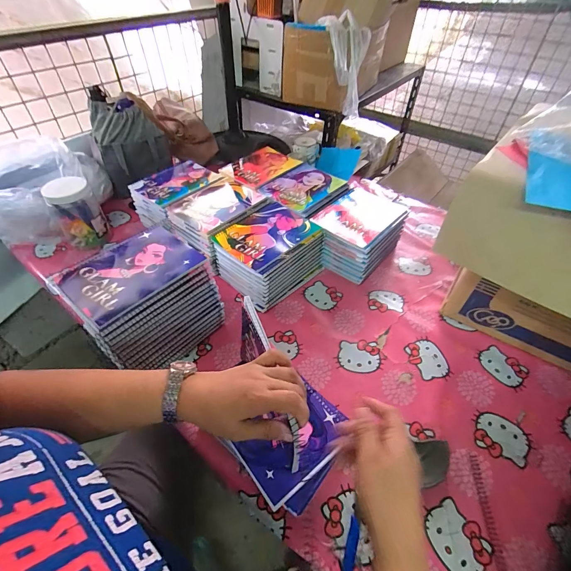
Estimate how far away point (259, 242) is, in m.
0.69
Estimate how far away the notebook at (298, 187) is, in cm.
84.2
